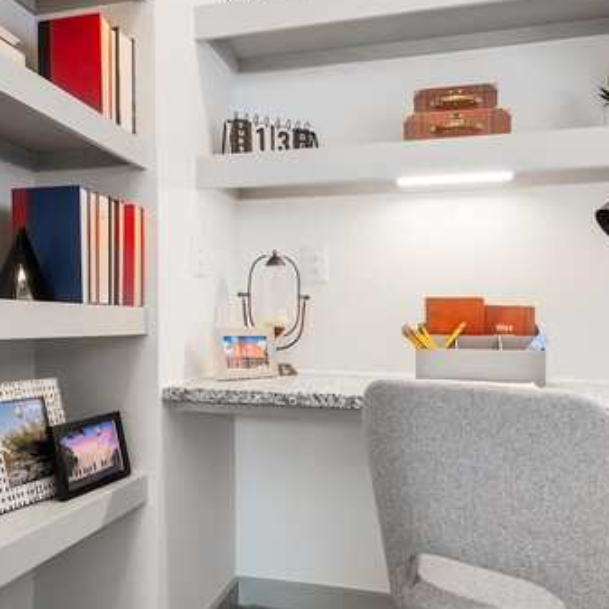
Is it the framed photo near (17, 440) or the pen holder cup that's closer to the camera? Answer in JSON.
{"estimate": "framed photo"}

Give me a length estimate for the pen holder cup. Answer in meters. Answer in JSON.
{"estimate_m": 0.27}

